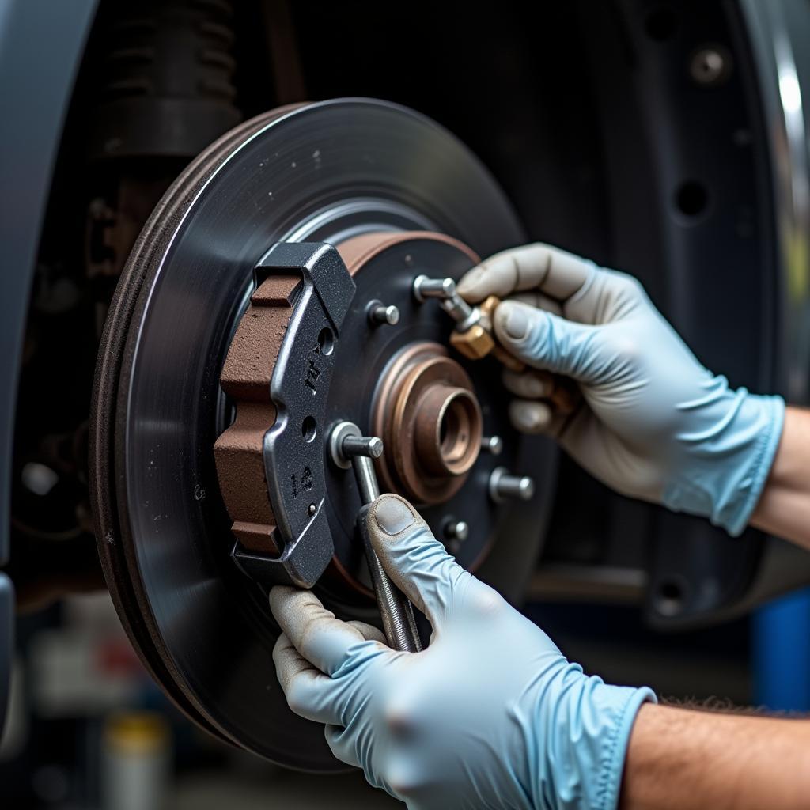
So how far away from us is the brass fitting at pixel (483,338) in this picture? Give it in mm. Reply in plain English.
Judging by eye, the brass fitting at pixel (483,338) is 683 millimeters from the camera.
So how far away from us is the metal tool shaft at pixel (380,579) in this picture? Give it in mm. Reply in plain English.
Judging by eye, the metal tool shaft at pixel (380,579) is 610 millimeters from the camera.
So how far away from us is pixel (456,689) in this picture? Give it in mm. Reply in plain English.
Judging by eye, pixel (456,689) is 585 millimeters from the camera.
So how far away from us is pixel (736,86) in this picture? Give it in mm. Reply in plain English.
Judging by eye, pixel (736,86) is 790 millimeters from the camera.
